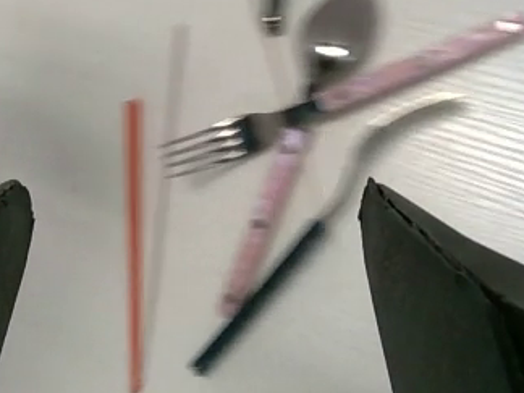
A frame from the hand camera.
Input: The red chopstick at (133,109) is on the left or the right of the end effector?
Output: left
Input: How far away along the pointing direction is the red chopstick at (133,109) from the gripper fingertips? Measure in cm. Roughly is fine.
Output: 20 cm
